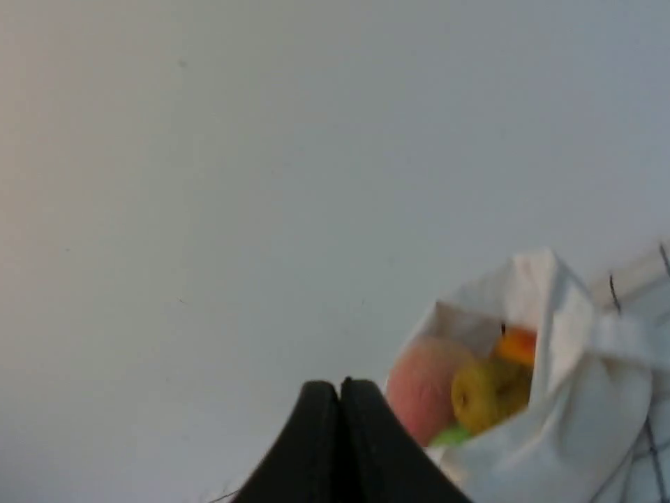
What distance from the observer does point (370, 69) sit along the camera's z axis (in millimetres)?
547

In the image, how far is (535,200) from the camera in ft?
1.911

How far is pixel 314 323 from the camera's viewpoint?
27.17 inches

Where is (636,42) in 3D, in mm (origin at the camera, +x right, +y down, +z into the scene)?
(234, -162, 506)

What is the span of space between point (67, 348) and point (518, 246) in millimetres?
535

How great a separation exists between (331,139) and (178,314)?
0.277 m

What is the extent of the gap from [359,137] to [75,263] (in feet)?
1.151

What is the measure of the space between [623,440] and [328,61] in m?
0.369

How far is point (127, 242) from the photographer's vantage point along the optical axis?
66.8 cm

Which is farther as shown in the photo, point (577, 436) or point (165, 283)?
point (165, 283)

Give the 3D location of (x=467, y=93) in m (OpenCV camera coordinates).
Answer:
(0.112, -0.134, 0.545)

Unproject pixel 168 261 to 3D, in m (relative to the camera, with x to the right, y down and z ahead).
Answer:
(-0.179, 0.011, 0.674)

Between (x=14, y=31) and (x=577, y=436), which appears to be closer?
(x=577, y=436)

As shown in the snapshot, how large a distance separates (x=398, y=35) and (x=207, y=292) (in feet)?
1.097

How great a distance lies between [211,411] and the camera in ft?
2.551

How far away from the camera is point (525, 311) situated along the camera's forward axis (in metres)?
0.474

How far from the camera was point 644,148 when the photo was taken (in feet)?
1.788

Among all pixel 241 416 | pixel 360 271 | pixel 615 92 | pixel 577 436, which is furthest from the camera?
pixel 241 416

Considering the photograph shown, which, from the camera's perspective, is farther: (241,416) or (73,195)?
(241,416)

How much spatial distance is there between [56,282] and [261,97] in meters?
0.334

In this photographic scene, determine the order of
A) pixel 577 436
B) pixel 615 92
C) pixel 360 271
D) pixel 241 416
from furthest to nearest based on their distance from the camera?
pixel 241 416, pixel 360 271, pixel 615 92, pixel 577 436

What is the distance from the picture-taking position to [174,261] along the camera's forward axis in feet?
2.209

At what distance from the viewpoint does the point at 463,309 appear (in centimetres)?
50.9
